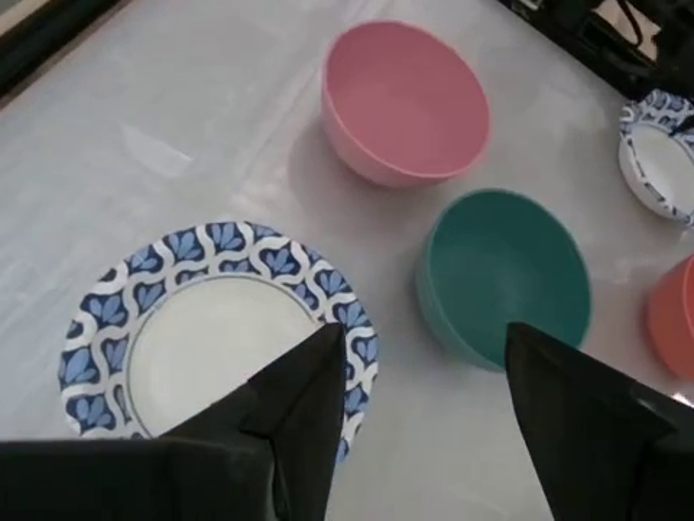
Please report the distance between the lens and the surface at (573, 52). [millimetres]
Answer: 608 millimetres.
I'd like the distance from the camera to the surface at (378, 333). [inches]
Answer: 15 inches.
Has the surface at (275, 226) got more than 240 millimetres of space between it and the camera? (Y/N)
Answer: Y.
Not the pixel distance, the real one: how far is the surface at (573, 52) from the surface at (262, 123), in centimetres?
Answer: 45 centimetres.
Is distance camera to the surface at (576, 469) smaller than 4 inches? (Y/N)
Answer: Y.
